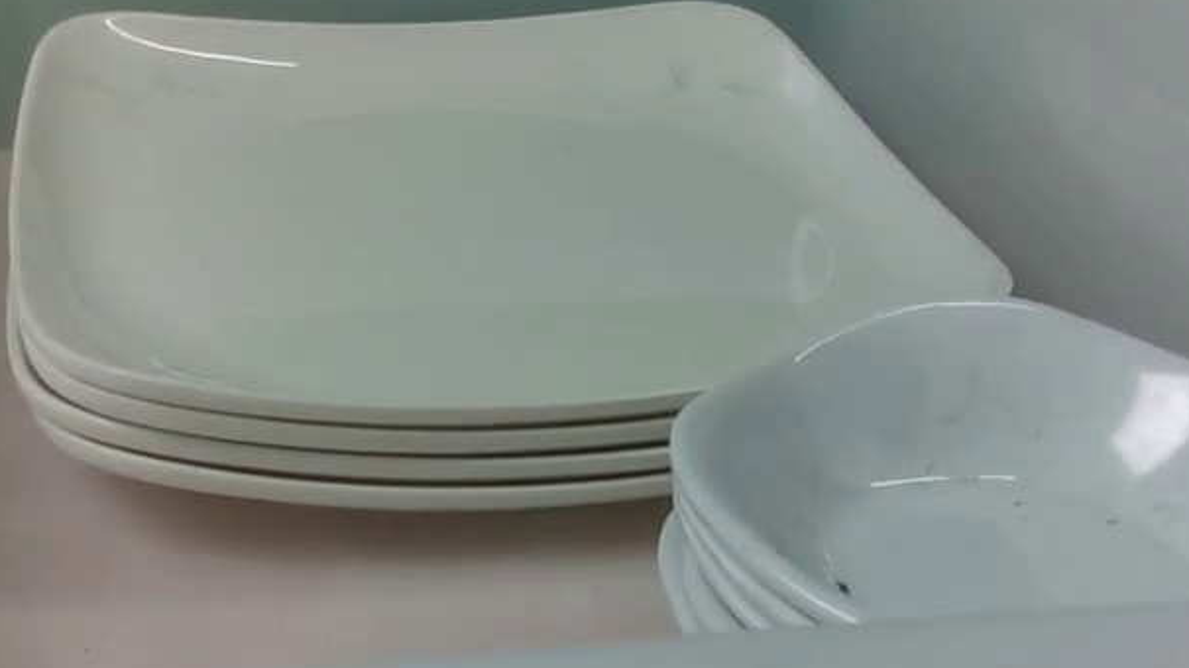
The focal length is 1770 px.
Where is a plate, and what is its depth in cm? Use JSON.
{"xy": [504, 222], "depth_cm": 51.1}
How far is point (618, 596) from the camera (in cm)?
39.1
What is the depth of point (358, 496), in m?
0.38
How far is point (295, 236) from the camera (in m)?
0.49
